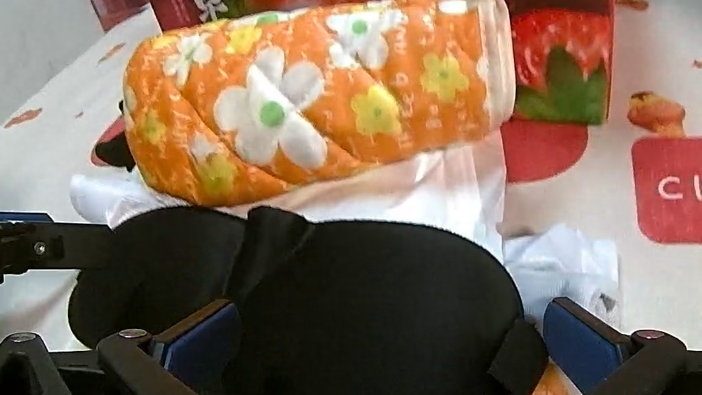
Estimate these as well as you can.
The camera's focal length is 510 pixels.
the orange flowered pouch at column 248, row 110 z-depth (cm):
21.7
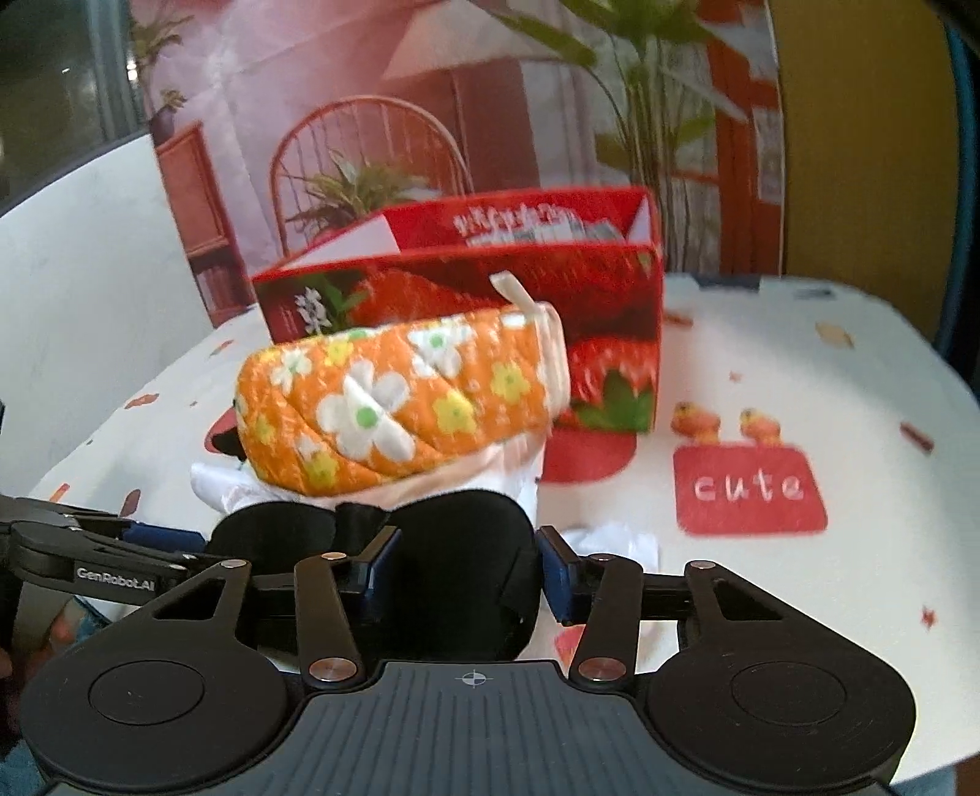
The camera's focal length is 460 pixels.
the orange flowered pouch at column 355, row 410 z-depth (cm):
23.4
